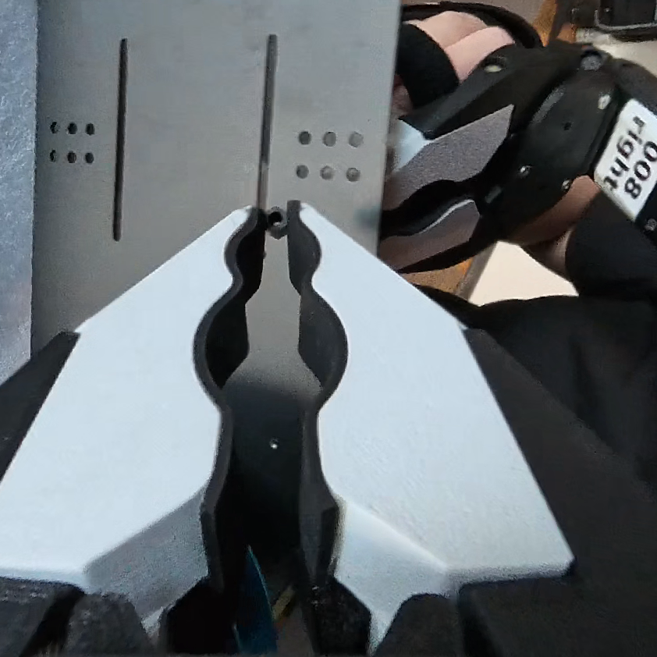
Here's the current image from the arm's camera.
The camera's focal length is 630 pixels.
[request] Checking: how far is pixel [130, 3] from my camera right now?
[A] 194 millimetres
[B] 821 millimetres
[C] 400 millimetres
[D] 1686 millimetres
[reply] A
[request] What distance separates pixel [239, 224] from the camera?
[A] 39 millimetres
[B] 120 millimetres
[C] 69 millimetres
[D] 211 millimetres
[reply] B
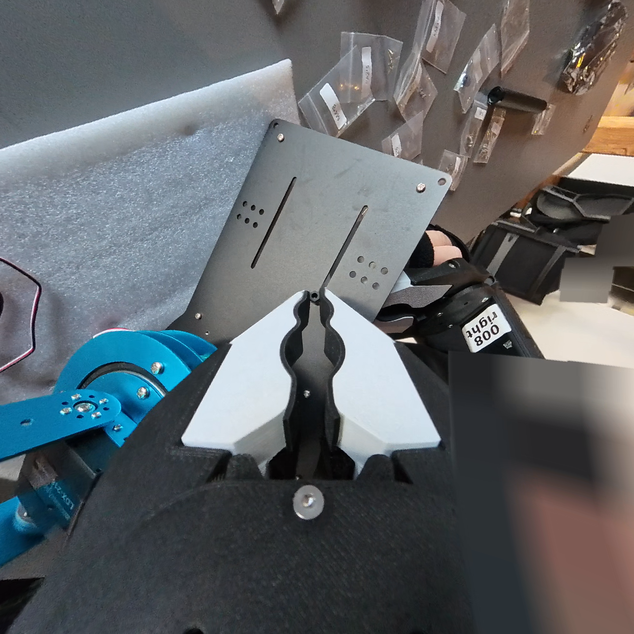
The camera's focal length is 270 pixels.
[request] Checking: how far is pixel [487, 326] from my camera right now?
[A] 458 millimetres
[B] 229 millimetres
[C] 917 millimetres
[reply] B
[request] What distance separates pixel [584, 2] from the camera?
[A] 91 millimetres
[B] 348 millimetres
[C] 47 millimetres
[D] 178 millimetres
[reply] B
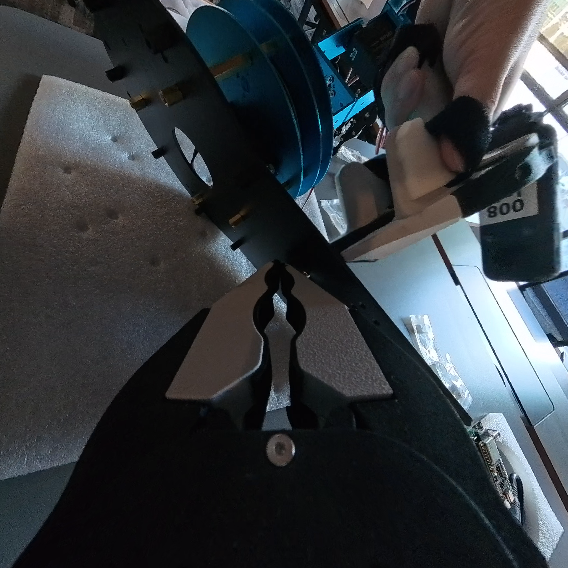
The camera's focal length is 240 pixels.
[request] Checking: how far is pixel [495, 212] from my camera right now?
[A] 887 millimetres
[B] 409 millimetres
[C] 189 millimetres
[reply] C
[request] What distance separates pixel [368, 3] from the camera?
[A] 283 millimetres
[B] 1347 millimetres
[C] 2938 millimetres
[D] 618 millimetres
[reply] C
